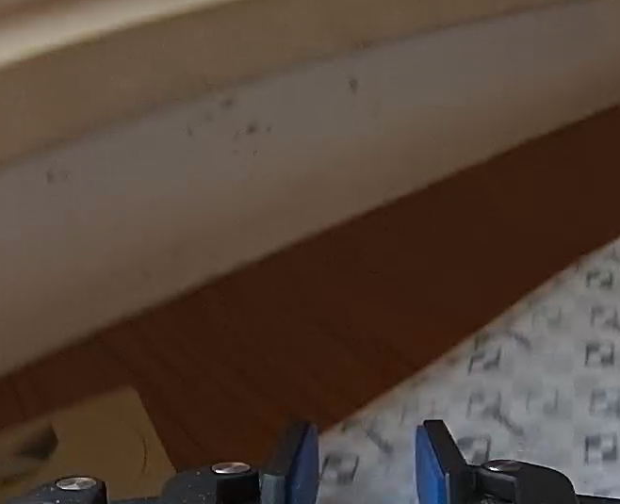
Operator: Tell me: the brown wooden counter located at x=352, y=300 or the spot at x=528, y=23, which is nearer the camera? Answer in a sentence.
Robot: The brown wooden counter located at x=352, y=300 sits closer.
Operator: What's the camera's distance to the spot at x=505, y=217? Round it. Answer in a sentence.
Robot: Its depth is about 31cm.
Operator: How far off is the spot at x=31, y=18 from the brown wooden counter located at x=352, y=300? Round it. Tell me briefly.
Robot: Around 16cm.
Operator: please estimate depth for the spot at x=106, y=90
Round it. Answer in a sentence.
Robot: I'd estimate 19cm.
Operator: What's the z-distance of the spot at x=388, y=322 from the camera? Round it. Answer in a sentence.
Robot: It's roughly 25cm from the lens.
